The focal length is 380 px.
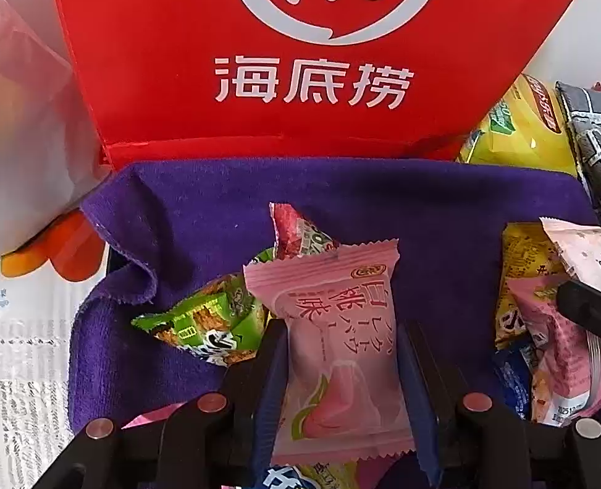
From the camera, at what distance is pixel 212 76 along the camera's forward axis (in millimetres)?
158

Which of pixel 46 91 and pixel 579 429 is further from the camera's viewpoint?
pixel 46 91

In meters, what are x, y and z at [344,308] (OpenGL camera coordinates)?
(0.013, -0.020, -0.115)

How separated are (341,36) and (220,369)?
0.167m

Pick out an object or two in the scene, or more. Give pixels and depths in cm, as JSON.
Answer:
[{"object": "pink peach snack packet", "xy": [338, 349], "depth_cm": 11.1}]

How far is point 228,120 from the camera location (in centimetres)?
18.5

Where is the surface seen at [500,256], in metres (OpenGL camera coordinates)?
(0.135, -0.009, -0.233)

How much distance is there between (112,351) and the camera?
15.3 cm

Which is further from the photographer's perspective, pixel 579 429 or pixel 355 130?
pixel 355 130

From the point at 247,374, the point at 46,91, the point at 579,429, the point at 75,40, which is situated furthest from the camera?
the point at 46,91

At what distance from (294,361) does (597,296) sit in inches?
5.19

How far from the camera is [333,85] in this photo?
0.171 metres

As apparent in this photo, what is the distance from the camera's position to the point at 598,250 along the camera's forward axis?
15.0 centimetres

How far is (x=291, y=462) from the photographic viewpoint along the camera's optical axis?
0.105 m

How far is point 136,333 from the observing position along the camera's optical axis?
0.561 feet

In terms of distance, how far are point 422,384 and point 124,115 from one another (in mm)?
175

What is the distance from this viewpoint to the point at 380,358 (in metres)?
0.109

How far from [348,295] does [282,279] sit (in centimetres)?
2.2
